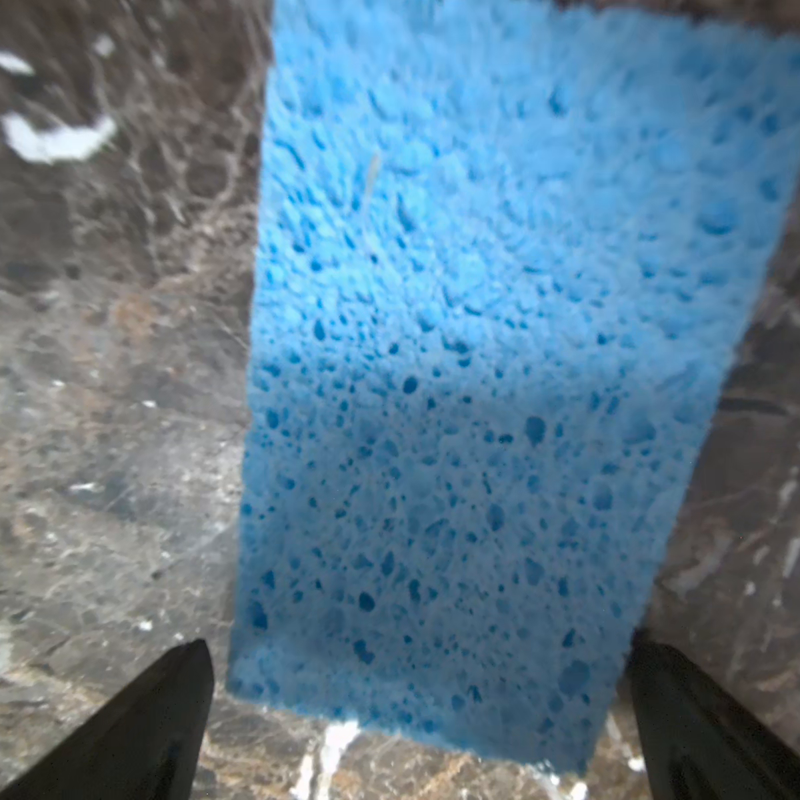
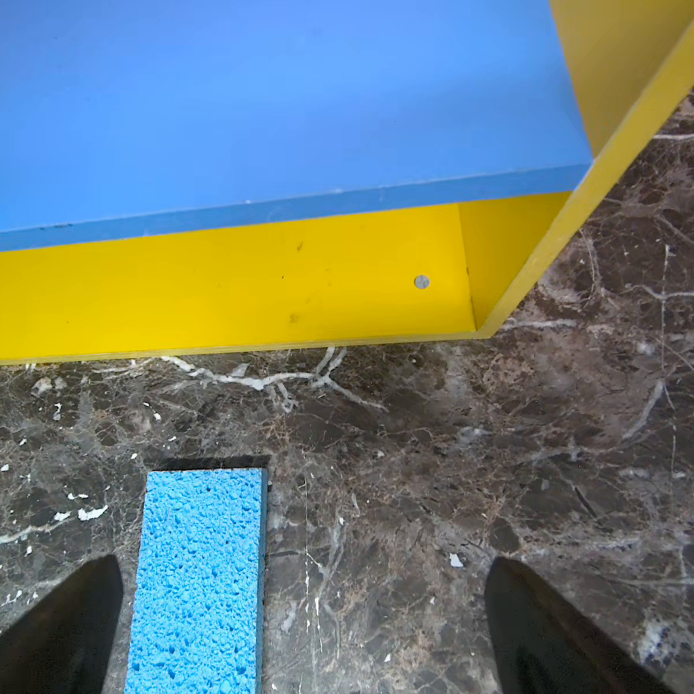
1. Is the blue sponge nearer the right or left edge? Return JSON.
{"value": "left"}
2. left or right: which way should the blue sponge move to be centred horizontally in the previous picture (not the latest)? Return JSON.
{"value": "left"}
